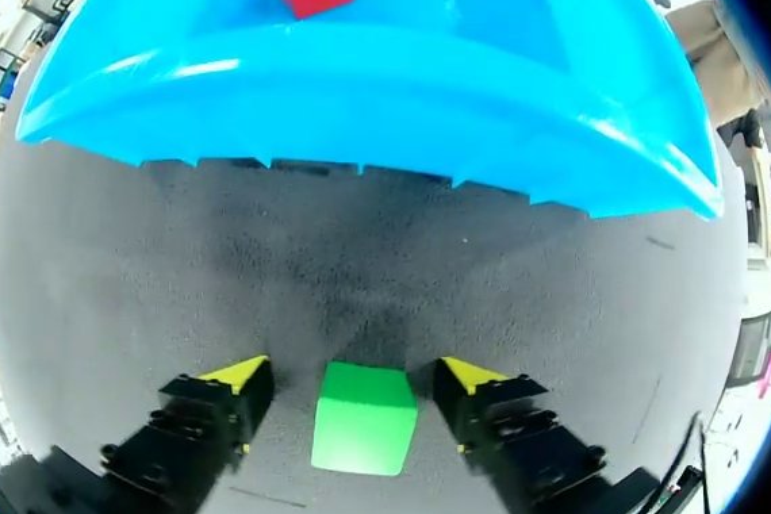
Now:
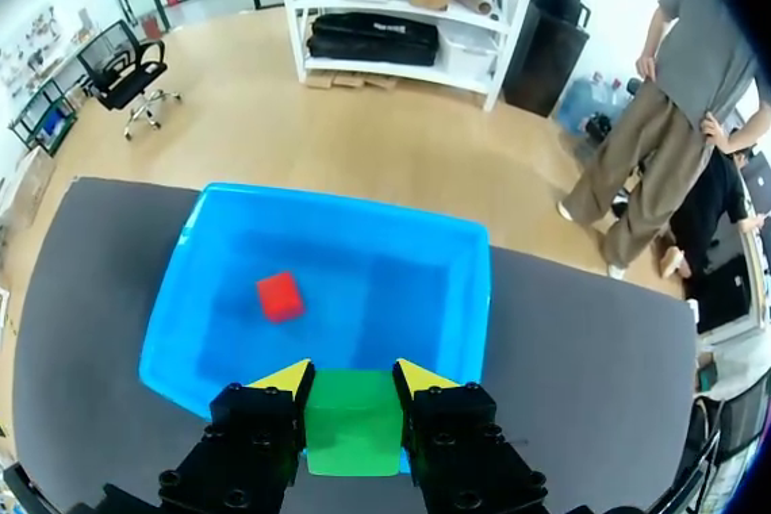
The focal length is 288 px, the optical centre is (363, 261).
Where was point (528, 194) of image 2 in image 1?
hidden
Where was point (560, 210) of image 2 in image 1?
hidden
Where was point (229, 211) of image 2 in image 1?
out of view
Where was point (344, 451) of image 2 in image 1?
moved
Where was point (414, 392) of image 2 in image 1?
on the gripper
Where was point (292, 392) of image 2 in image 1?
on the gripper
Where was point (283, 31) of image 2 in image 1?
out of view
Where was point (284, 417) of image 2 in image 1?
on the gripper
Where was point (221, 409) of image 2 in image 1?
on the gripper
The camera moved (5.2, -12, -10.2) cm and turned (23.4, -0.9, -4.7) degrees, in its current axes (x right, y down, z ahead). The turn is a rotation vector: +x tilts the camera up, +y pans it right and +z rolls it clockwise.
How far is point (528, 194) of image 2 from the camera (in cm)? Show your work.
Match in image 1: hidden, so can't triangulate
Depth by eye ≈ 113.0 cm
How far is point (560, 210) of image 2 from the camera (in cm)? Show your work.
Match in image 1: hidden, so can't triangulate
Depth by eye ≈ 109.6 cm
